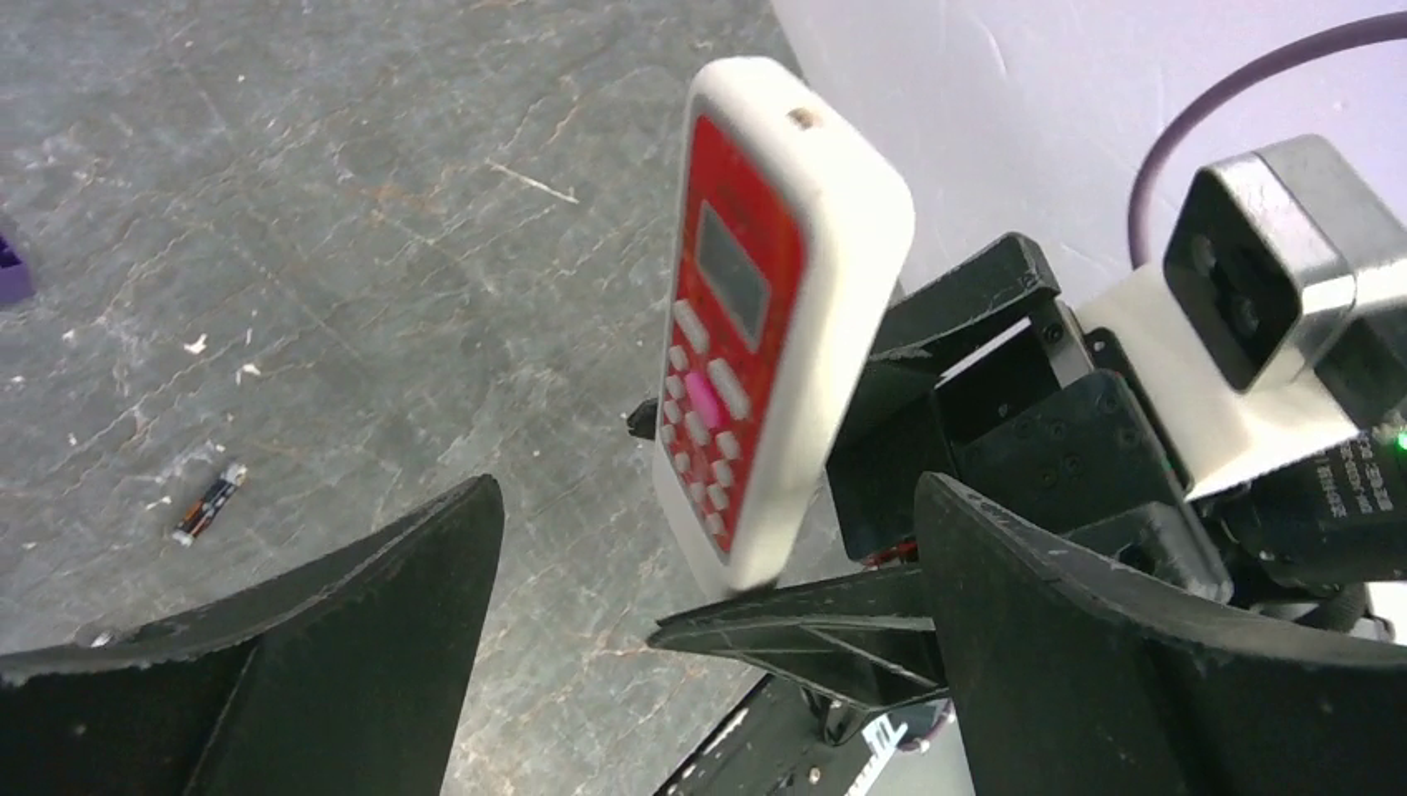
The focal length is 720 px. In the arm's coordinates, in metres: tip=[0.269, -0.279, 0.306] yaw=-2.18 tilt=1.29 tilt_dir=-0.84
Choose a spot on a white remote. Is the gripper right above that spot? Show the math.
White remote: pixel (798, 206)
Where the gripper would land: (705, 489)
Error right in the picture ≈ -0.028 m, after correcting for the viewing angle (in raw pixels, the point is right of the landing spot)
Error up in the picture ≈ 0.026 m
Picture right, in the arm's axes = (cos(yaw), sin(yaw)) = (cos(-2.18), sin(-2.18)) = (-0.572, -0.820)
Picture up, in the arm's axes = (-sin(yaw), cos(yaw)) = (0.820, -0.572)
Move = error right · picture right + error up · picture up = -0.028 · (-0.572, -0.820) + 0.026 · (0.820, -0.572) = (0.037, 0.008) m
Target = tip + move = (0.269, -0.279) + (0.037, 0.008) = (0.306, -0.271) m
Distance to move = √(0.037² + 0.008²) = 0.038 m
Lined up (within 0.02 m)? 0.038 ≥ 0.02, so no
